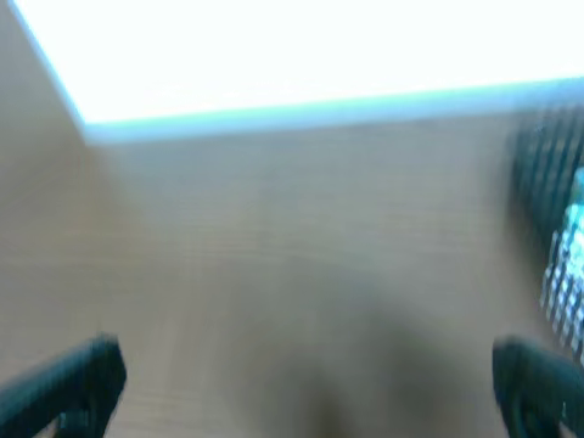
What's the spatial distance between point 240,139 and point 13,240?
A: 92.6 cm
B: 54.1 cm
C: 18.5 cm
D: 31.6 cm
D: 31.6 cm
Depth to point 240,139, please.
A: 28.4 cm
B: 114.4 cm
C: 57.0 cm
C: 57.0 cm
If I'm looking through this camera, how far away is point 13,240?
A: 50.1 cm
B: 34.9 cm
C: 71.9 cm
A: 50.1 cm
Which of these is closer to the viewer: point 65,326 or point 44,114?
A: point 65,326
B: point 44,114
A: point 65,326
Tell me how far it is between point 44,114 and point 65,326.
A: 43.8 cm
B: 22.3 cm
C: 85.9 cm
A: 43.8 cm
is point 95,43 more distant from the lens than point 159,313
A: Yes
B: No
A: Yes
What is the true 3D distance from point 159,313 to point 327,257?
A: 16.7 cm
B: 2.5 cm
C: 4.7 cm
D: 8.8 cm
A: 16.7 cm
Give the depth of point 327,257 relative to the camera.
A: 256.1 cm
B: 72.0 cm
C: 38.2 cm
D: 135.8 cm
C: 38.2 cm
